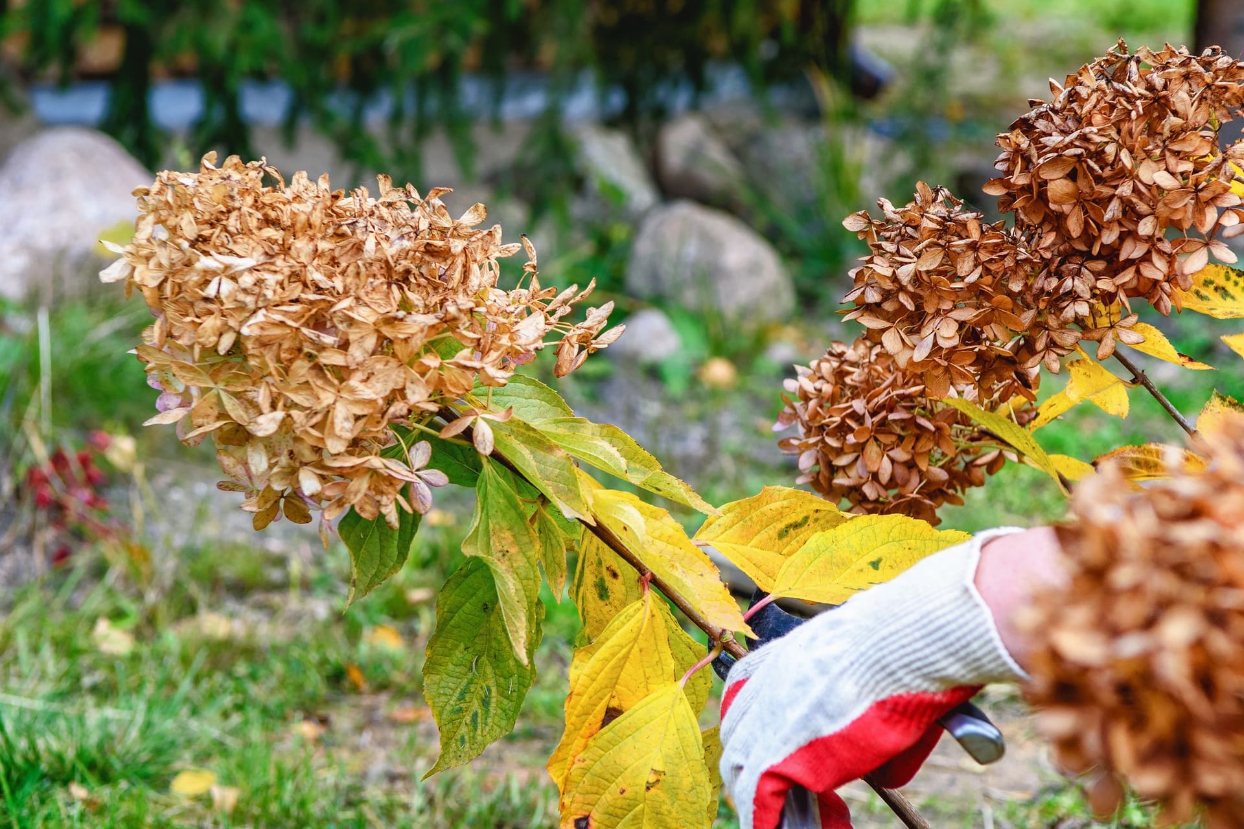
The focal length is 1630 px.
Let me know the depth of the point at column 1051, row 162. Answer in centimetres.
68.4 centimetres.
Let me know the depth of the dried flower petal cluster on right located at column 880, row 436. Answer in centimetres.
75.4 centimetres.
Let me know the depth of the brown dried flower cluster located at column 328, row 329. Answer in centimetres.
66.5 centimetres.
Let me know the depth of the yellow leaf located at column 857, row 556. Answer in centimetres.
70.0 centimetres.
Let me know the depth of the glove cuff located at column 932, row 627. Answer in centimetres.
58.8 centimetres.
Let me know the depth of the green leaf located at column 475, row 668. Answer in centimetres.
74.5 centimetres.
